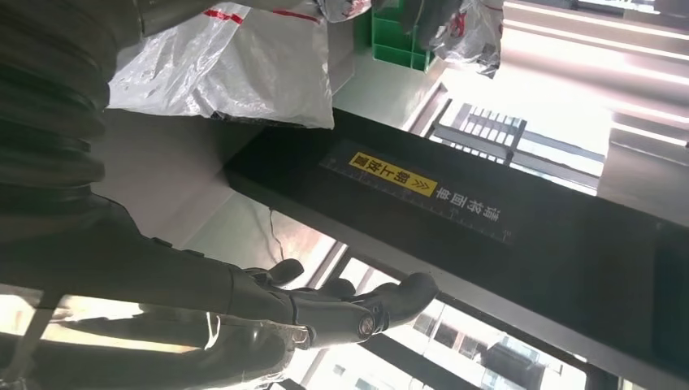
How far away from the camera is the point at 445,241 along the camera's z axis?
304mm

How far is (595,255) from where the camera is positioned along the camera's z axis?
0.29 metres

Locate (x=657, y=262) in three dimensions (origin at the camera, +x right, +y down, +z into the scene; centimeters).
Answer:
(26.1, 5.2, 28.8)

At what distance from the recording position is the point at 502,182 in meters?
0.34

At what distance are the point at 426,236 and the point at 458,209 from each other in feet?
0.14

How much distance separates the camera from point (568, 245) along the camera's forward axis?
0.30m

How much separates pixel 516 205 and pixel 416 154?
108 mm

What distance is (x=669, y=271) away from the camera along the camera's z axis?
0.28 meters

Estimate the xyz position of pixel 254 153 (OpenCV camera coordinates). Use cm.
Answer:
(-9.5, -5.0, 37.6)

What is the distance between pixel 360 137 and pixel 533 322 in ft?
0.78

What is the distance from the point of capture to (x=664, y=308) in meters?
0.27

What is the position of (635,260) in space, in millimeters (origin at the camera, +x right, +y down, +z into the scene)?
(245, 51, 289)

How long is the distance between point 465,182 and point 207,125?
0.835ft

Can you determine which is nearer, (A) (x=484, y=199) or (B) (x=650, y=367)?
(B) (x=650, y=367)

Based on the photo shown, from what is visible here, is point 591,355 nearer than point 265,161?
Yes

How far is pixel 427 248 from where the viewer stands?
301mm

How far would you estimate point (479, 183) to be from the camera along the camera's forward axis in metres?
0.34

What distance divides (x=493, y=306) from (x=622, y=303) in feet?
0.31

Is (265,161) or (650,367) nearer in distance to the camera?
(650,367)

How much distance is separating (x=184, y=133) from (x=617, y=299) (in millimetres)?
384

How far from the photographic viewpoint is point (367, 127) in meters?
0.39
